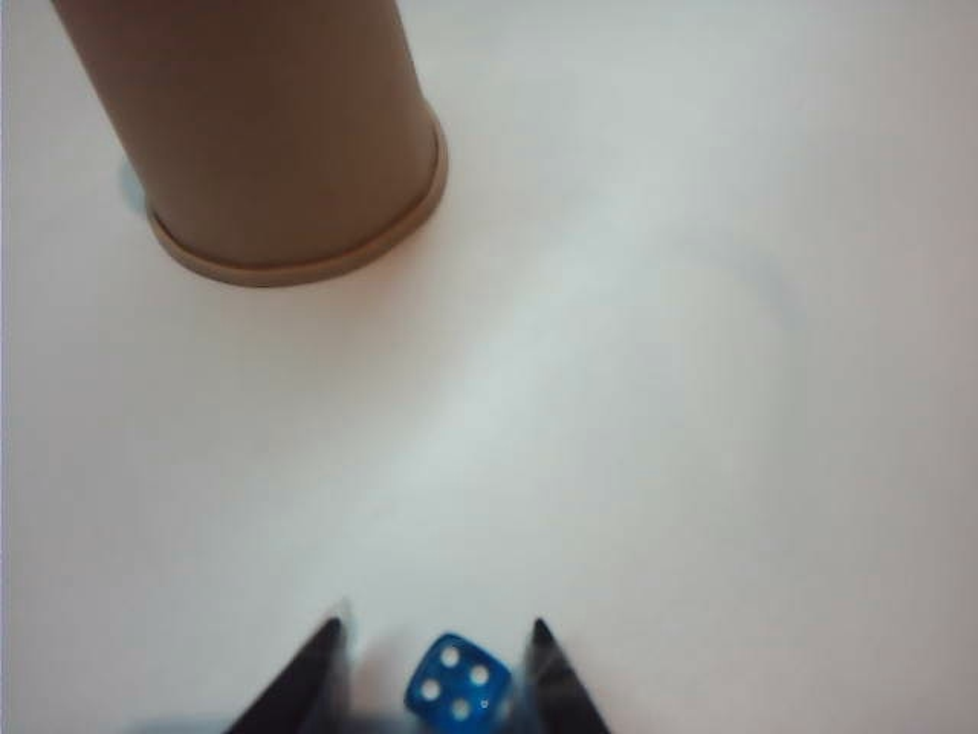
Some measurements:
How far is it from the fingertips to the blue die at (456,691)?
0.007 meters
